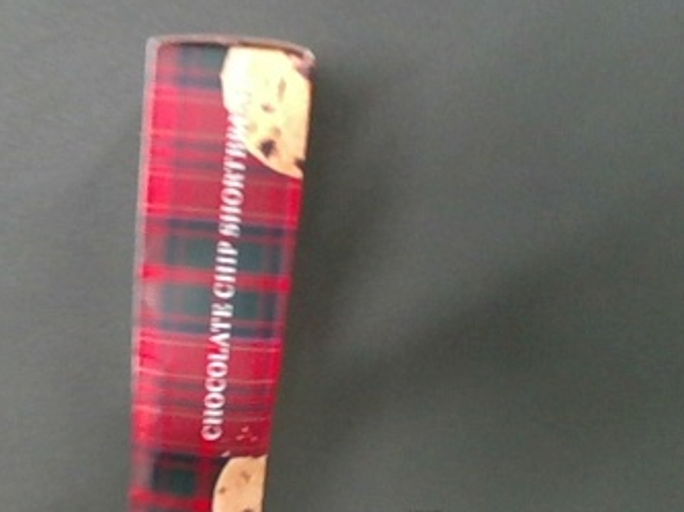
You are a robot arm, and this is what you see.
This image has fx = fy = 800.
> Straight-line distance, the red cookie box at pixel column 222, row 314 to the spot at pixel column 574, row 312?
Estimated: 156 mm.
> If you stretched a string from the spot at pixel column 162, row 490 straight to the spot at pixel column 472, row 103, how long would it be?
Around 168 mm, point to point.
> Depth estimate for the red cookie box at pixel column 222, row 314, please.
200 mm or so.
> What's the camera's distance to the spot at pixel column 642, row 144?
That's 297 mm.
